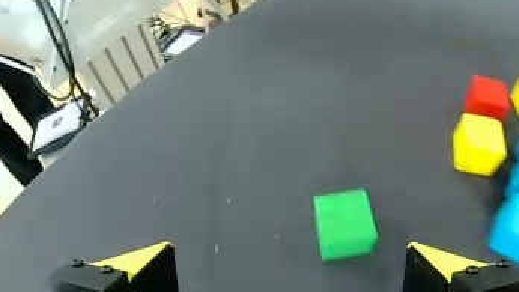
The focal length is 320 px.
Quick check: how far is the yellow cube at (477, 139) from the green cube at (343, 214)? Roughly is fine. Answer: around 0.11 m
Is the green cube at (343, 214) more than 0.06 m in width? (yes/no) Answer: no
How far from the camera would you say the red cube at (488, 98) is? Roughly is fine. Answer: around 0.22 m
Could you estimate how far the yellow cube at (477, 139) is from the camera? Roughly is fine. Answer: around 0.20 m
